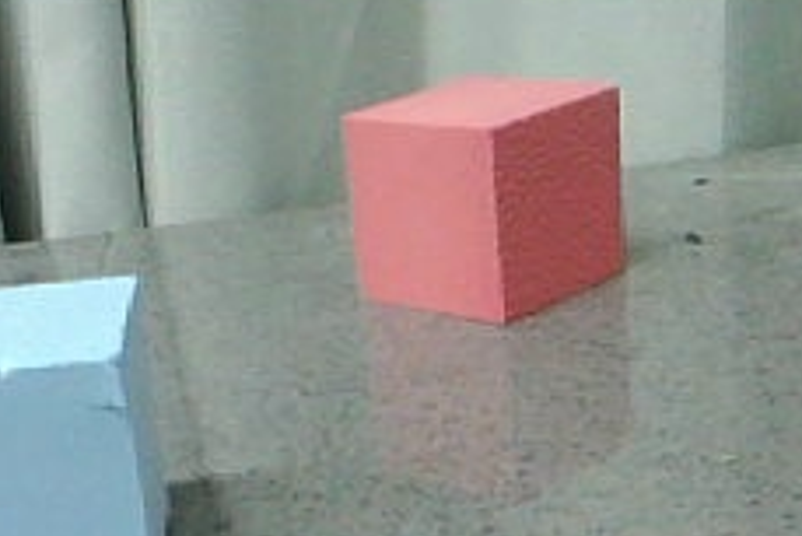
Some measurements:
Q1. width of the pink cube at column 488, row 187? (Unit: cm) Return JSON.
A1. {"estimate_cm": 8.3}

